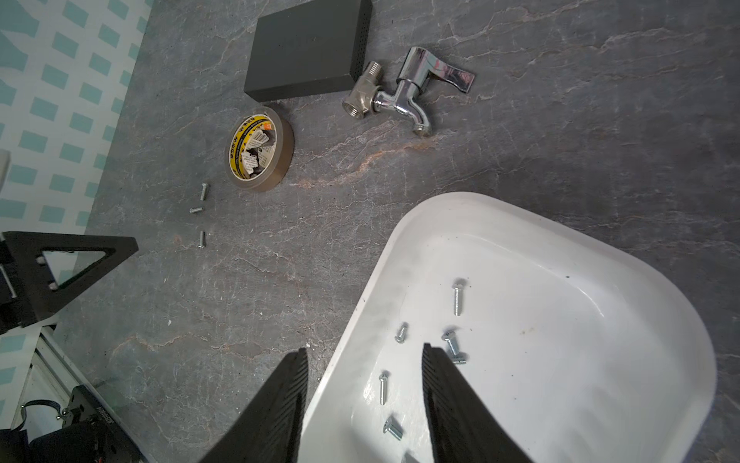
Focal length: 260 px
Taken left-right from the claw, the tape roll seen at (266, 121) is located 129 millimeters left.
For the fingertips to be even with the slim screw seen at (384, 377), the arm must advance 85 millimeters.
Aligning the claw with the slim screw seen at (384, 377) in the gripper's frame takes 16 millimeters right and 126 millimeters down.
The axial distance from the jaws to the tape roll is 289 millimeters.
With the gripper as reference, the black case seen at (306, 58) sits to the left.
